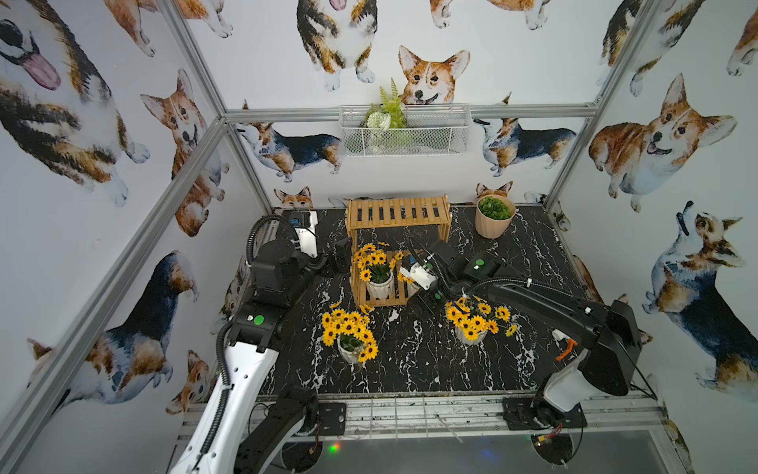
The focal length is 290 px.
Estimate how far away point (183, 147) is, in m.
0.772
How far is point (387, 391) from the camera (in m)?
0.798
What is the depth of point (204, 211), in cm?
84.5
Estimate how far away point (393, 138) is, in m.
0.884
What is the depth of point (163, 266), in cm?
69.3
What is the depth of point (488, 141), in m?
1.060
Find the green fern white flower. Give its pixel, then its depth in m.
(390, 113), 0.835 m
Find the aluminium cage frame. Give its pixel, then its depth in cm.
(78, 343), 47.3 cm
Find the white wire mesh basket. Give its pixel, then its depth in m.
(439, 129), 0.860 m
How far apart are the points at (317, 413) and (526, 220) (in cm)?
99.7
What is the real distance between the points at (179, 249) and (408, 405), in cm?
71.1
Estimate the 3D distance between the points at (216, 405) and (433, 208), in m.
0.645
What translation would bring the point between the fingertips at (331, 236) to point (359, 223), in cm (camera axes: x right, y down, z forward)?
4.7, -3.4, 13.8
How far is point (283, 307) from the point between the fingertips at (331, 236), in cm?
22.2
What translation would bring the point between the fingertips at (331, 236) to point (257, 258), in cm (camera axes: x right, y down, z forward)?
-6.9, 3.5, -21.2
